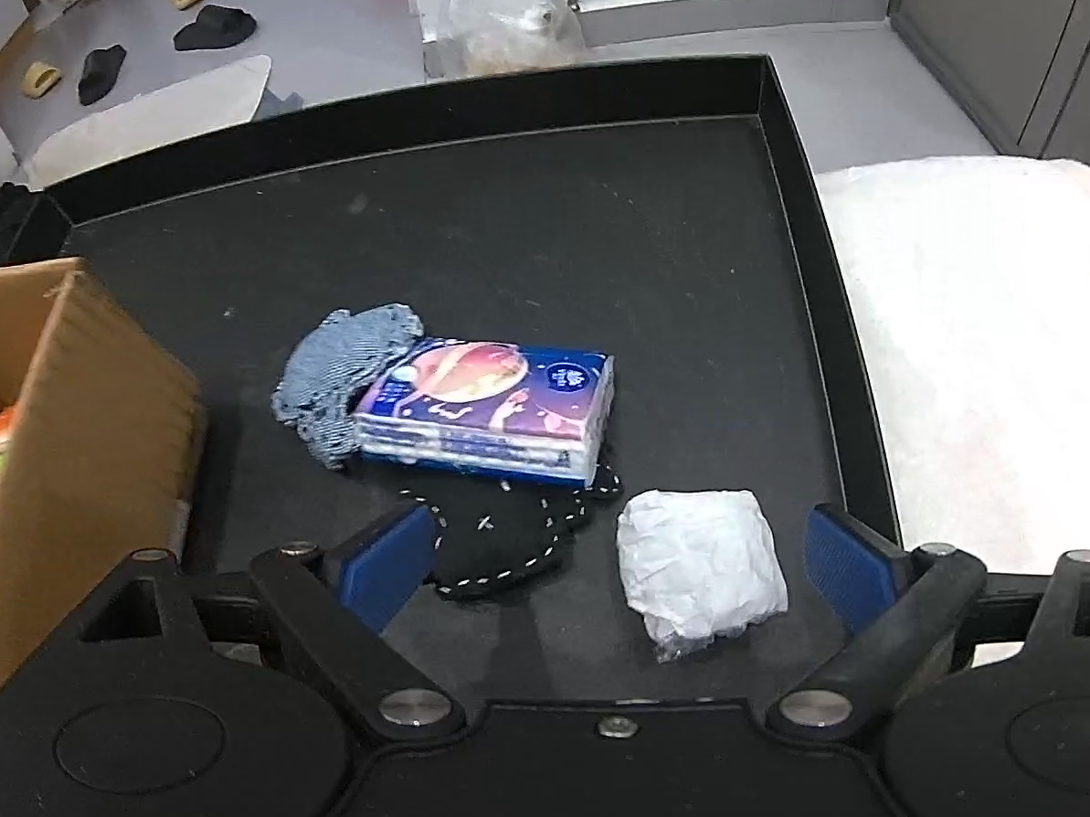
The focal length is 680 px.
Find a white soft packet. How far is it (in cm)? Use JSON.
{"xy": [697, 555], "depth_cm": 16.8}
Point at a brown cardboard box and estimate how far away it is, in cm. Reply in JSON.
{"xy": [108, 419], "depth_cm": 15.6}
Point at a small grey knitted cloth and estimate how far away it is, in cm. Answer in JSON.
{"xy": [342, 357], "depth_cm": 20.4}
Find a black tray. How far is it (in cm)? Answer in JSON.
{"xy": [636, 213], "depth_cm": 25.8}
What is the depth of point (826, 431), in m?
0.210
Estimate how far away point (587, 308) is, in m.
0.238
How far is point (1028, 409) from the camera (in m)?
0.198
